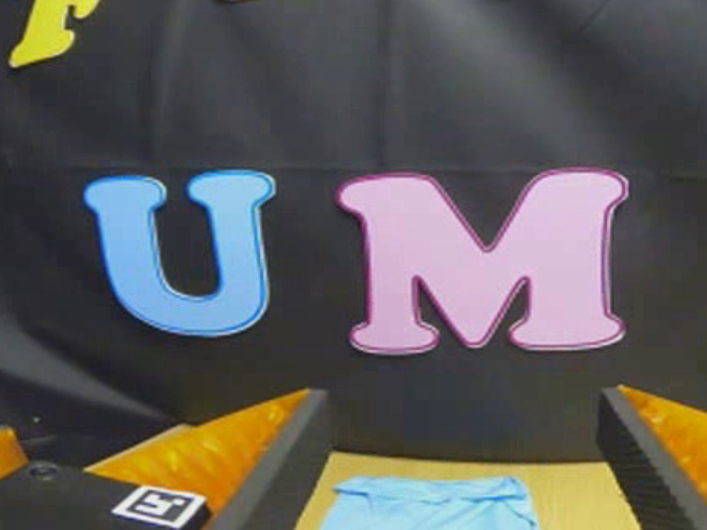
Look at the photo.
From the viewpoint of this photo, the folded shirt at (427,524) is 0.646 metres away.
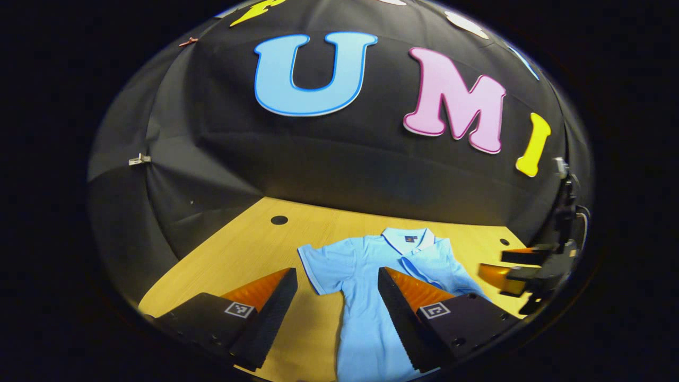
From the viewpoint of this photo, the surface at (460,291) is 0.240 metres away.
